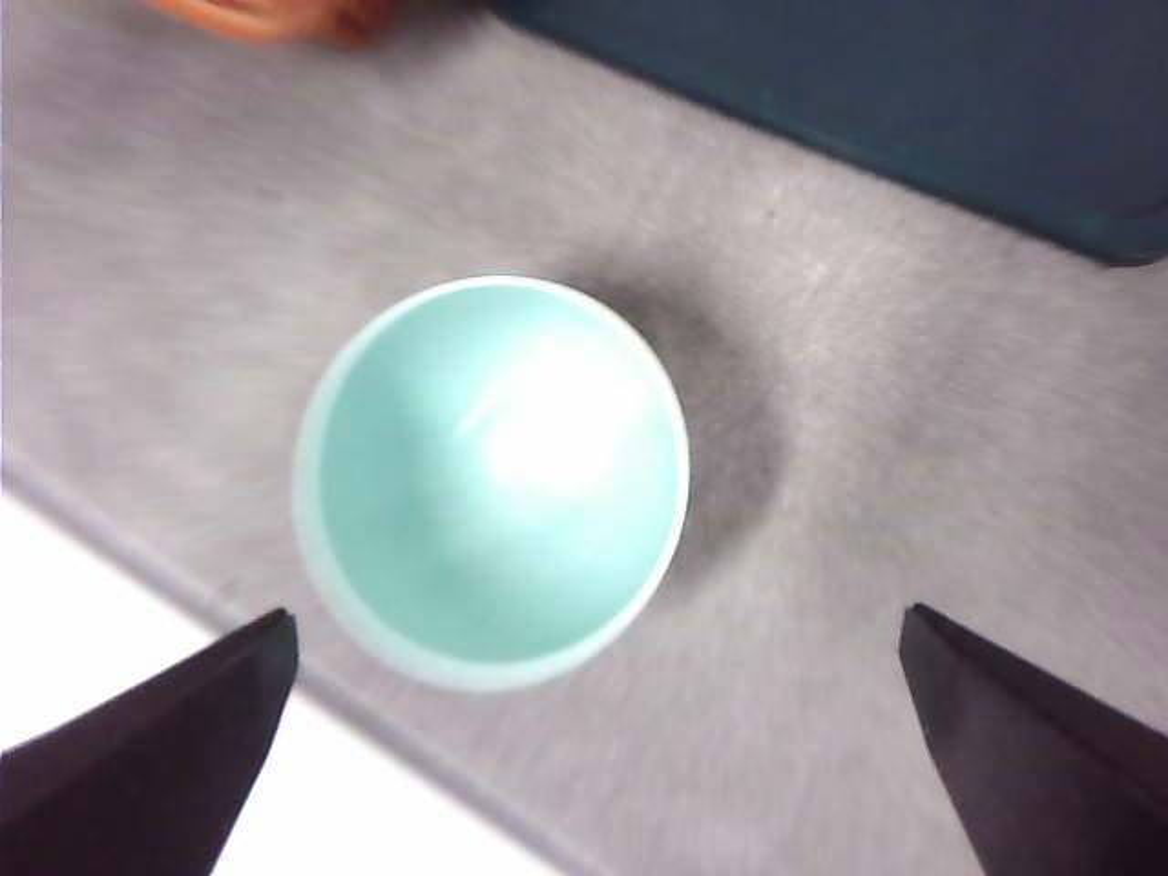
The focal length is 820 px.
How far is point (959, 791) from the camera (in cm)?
10.7
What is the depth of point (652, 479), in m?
0.26
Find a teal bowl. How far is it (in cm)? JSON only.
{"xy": [495, 479], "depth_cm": 29.3}
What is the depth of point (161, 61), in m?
0.35
